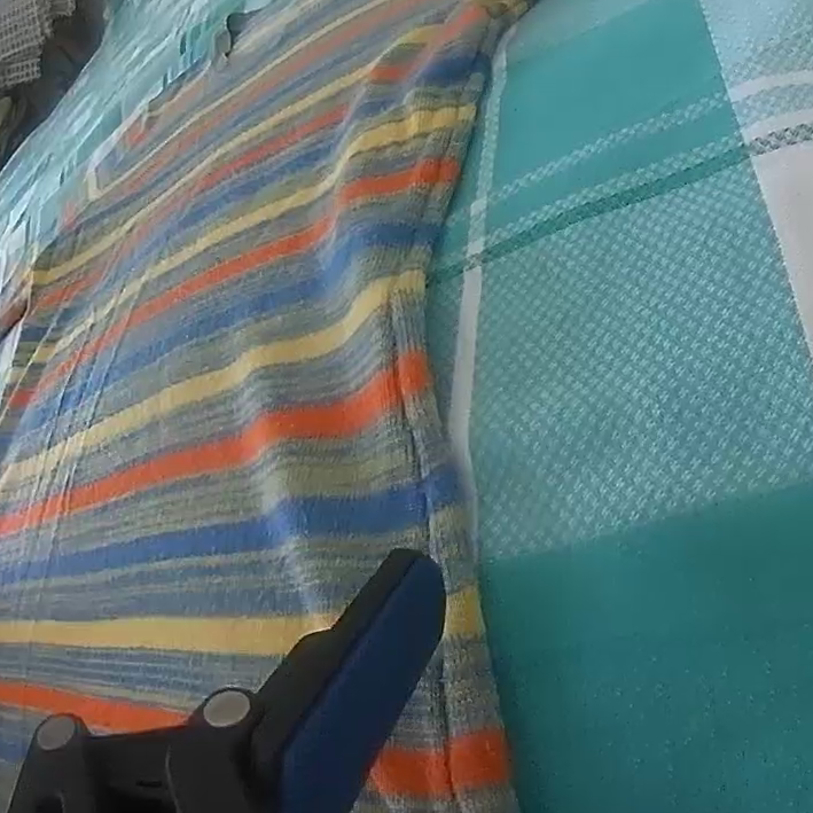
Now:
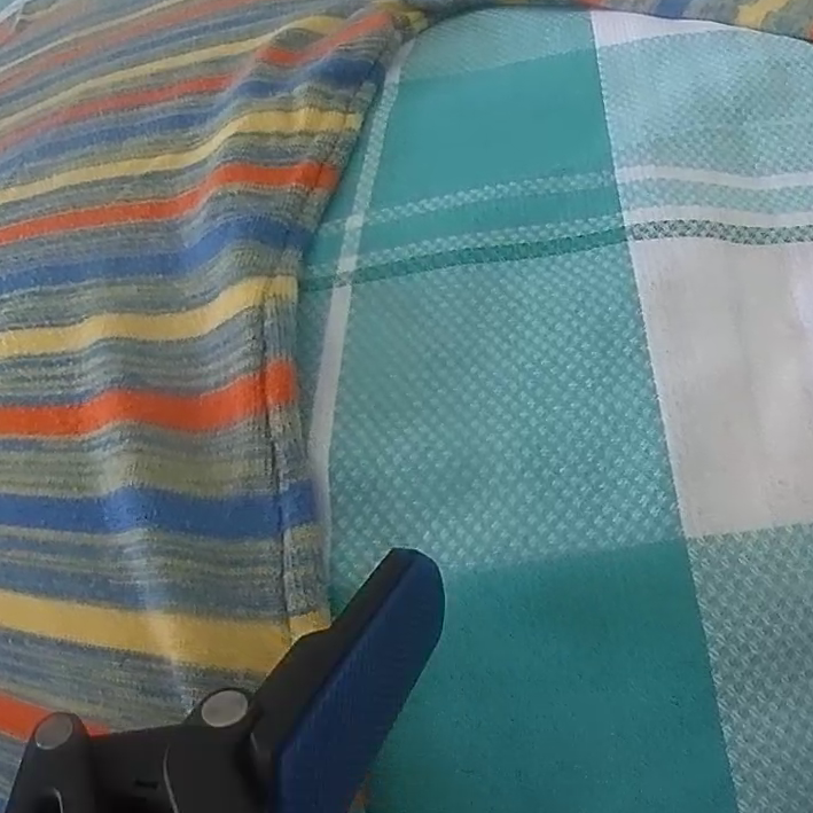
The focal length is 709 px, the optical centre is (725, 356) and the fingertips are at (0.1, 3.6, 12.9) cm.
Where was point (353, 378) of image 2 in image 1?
[487, 355]
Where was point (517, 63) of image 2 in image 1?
[616, 16]
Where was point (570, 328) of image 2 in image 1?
[700, 260]
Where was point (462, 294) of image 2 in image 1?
[587, 247]
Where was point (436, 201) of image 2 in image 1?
[552, 165]
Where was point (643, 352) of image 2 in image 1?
[779, 270]
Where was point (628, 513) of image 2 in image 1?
[779, 449]
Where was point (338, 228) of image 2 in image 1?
[464, 215]
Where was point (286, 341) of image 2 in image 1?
[414, 331]
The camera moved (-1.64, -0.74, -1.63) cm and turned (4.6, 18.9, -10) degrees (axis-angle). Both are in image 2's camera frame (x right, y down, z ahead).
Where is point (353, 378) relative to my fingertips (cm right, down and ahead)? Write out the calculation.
Match in image 1: (487, 355)
Lens distortion: too large to triangulate
Depth ≈ 14.5 cm
Right of the camera ≈ -8.4 cm
Down from the camera ≈ 0.5 cm
From the fingertips = (right, down, depth) − fingertips = (-8.4, 0.5, 14.5) − (0.1, 3.6, 12.9) = (-8.5, -3.1, 1.6) cm
If I closed now, would that point be between the fingertips? no
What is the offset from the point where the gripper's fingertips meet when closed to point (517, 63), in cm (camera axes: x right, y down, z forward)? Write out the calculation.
Match in image 1: (616, 16)
Lens distortion: too large to triangulate
Depth ≈ 22.3 cm
Right of the camera ≈ -7.2 cm
Down from the camera ≈ -10.1 cm
From the fingertips = (right, down, depth) − fingertips = (-7.2, -10.1, 22.3) − (0.1, 3.6, 12.9) = (-7.3, -13.7, 9.4) cm
If I closed now, would that point be between the fingertips? no
